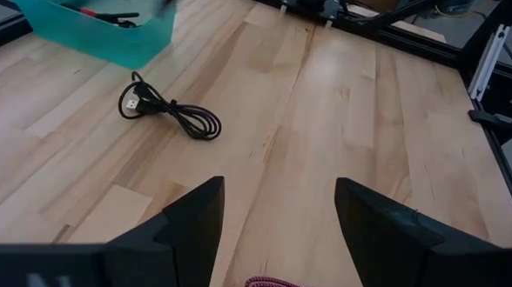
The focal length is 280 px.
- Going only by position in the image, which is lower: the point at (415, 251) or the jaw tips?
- In the image, the point at (415, 251) appears lower than the jaw tips.
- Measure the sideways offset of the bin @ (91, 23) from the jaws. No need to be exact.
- That's 9 inches to the left.
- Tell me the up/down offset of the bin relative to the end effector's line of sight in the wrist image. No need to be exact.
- The bin is 3 inches up.
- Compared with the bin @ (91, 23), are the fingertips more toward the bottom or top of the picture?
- The fingertips are nearer the bottom of the picture than the bin @ (91, 23).
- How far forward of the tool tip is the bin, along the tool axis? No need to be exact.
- 11 inches more.
